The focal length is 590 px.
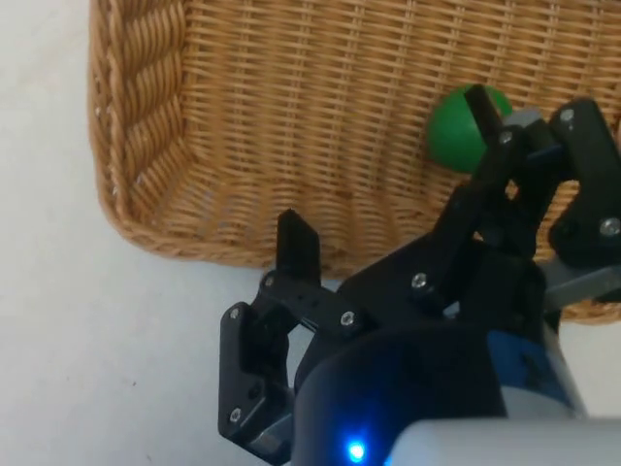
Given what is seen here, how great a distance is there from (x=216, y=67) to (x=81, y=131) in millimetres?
92

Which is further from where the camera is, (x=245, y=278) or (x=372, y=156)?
(x=245, y=278)

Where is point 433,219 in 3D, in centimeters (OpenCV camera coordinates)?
(7.1, -1.4, 34.4)

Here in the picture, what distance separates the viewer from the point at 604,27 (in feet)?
1.007

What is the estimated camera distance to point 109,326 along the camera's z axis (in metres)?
0.392

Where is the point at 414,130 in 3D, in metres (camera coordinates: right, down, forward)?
(0.057, -0.062, 0.326)

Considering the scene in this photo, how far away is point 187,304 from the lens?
0.385 metres

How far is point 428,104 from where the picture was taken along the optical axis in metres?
0.321

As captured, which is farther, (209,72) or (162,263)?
(162,263)

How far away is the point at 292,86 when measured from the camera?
1.028 feet

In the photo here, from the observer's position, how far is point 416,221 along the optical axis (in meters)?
0.340

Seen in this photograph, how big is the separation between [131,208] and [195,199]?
0.038 meters

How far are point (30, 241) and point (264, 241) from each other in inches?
6.21

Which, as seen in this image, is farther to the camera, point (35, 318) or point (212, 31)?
point (35, 318)

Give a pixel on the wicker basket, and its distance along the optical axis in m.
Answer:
[147, 175], 0.305 m

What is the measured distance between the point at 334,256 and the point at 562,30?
16.5 centimetres

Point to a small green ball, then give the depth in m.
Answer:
[465,129], 0.297 m

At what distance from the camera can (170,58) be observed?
29.6cm

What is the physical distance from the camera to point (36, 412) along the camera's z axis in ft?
1.383
